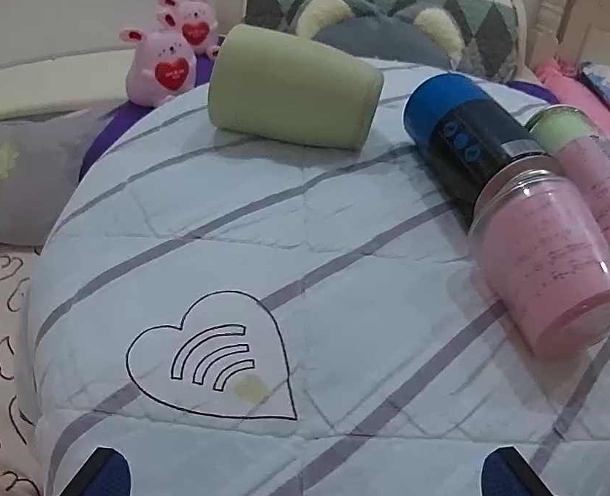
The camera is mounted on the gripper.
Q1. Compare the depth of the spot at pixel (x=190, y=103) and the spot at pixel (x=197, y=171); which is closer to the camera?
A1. spot at pixel (x=197, y=171)

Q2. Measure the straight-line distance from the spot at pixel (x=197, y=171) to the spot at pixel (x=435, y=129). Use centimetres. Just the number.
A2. 14.8

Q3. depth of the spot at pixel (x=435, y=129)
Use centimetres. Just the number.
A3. 26.9

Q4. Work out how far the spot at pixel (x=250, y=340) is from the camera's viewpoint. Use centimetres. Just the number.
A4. 17.9

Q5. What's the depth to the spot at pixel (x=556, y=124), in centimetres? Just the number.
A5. 26.7

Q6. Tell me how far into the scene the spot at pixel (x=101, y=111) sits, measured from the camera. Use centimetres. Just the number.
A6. 88.7

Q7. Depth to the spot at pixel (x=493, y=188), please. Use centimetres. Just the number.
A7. 22.0

